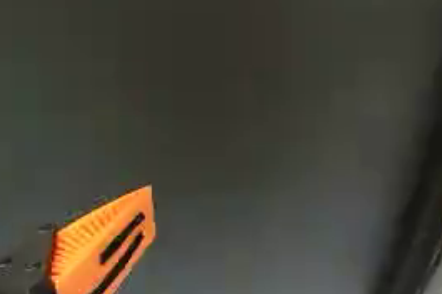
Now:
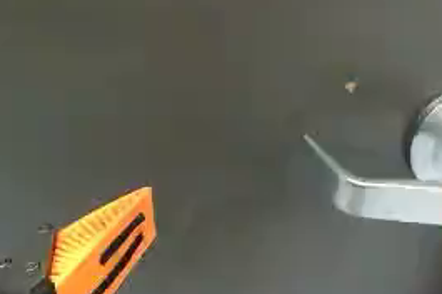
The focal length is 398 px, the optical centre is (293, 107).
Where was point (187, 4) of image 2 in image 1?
out of view
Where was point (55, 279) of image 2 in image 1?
on the gripper
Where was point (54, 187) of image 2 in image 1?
out of view
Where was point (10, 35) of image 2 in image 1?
out of view
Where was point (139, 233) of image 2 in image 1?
on the gripper
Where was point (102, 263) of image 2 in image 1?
on the gripper
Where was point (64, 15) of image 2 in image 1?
out of view
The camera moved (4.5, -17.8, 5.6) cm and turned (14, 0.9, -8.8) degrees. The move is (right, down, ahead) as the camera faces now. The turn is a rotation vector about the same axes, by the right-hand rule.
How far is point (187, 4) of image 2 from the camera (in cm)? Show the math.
Match in image 1: out of view, so can't triangulate
Estimated depth: about 24.0 cm
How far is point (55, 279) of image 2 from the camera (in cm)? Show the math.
Match in image 1: it moves with the camera, so can't triangulate
Estimated depth: about 12.0 cm
